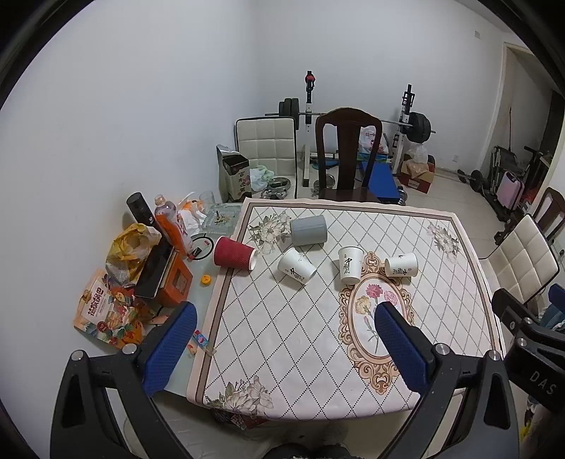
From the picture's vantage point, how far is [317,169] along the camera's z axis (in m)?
2.335

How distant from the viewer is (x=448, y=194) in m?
1.986

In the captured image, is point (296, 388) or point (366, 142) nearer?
point (296, 388)

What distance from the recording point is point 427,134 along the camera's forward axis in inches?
61.60

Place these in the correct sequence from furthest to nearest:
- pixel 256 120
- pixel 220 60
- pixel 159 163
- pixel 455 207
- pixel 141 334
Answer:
pixel 455 207 → pixel 256 120 → pixel 220 60 → pixel 159 163 → pixel 141 334

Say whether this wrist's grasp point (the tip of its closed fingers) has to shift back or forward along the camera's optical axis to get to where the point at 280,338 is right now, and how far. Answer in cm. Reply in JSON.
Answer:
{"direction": "forward", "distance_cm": 35.0}

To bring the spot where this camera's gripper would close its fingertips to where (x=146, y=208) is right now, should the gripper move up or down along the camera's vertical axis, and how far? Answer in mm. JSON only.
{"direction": "up", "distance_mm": 121}

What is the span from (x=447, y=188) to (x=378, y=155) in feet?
3.670

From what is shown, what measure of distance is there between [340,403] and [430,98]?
2.727 metres

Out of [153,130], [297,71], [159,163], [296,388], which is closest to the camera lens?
[296,388]

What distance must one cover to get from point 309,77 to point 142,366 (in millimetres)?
2122

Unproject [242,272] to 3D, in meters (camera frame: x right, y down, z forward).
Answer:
(-0.119, 0.094, 0.612)

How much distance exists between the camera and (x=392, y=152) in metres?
2.070

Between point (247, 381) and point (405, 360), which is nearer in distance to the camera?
point (405, 360)

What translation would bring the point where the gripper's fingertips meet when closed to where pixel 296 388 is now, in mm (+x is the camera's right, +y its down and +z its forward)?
(28, 293, 266)

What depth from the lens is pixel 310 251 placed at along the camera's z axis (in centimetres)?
64.9

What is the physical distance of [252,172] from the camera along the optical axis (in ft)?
4.321

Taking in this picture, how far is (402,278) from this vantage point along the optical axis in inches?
22.13

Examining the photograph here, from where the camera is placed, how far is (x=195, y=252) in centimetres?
67.0

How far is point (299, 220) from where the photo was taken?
63.0cm

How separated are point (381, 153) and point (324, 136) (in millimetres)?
702

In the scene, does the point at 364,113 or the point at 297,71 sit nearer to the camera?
the point at 364,113

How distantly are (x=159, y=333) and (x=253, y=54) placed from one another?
219.5 cm

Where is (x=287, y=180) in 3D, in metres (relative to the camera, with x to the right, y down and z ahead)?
(0.021, -0.393, 1.409)

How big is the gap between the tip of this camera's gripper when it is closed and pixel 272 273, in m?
0.481

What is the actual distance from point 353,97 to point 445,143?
52.45 inches

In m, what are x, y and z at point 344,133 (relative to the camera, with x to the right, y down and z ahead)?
(0.359, -0.627, 1.150)
